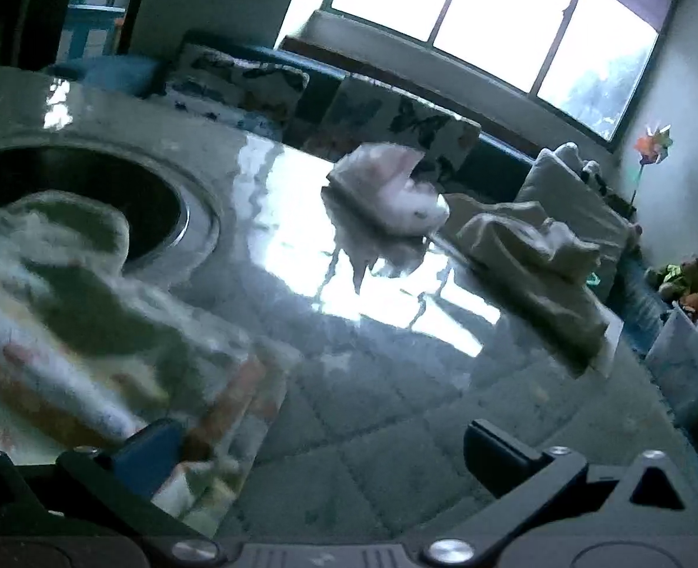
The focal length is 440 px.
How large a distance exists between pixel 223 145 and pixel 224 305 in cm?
31.4

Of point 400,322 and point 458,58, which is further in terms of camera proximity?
point 458,58

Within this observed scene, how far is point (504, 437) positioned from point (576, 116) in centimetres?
289.4

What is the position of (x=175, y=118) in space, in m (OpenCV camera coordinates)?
(-0.225, -0.223, 0.520)

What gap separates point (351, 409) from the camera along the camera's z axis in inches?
8.33

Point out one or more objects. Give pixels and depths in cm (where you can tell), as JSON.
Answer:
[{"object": "pinwheel", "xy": [653, 144], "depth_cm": 168.1}, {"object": "bright window", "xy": [493, 11]}]

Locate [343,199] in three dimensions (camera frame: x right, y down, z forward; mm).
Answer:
(-6, -91, 467)

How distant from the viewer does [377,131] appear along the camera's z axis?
170.4cm

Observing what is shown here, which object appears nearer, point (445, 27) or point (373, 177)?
point (373, 177)

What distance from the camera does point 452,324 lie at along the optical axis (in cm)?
32.6

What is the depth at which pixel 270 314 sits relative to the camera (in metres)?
0.252

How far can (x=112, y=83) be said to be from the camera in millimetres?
1337

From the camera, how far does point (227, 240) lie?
0.305 metres

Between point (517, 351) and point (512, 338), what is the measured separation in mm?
17

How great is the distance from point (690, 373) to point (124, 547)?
1556mm

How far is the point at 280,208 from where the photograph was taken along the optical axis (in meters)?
0.387

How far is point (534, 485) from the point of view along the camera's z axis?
0.075 metres
